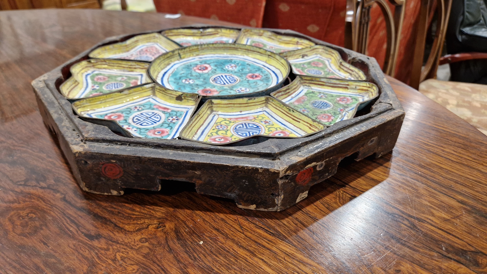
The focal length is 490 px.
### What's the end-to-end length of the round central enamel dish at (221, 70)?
18.0 cm

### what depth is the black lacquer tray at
42.3 cm

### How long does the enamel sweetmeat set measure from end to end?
39.1 cm

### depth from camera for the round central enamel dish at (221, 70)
62.9 cm

